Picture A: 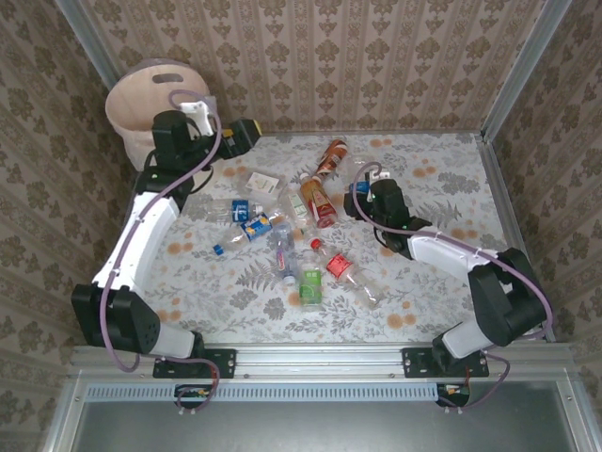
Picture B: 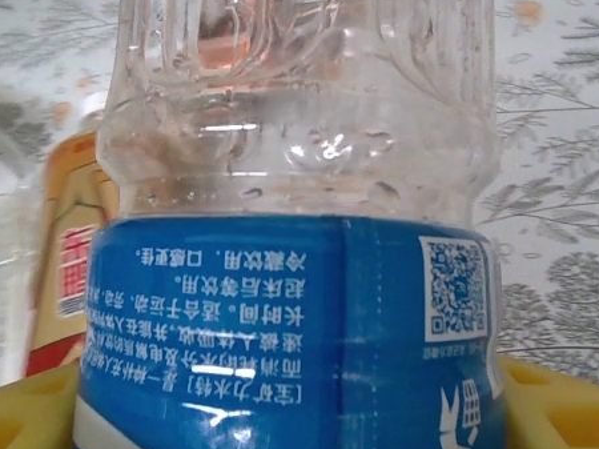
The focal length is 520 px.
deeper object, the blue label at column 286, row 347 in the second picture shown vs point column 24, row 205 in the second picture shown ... point column 24, row 205 in the second picture shown
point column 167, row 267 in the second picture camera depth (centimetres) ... 6.2
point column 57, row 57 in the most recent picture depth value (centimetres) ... 36.6
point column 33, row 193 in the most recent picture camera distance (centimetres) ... 30.2
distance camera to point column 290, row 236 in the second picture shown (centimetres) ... 6.1
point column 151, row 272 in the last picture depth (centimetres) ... 6.3
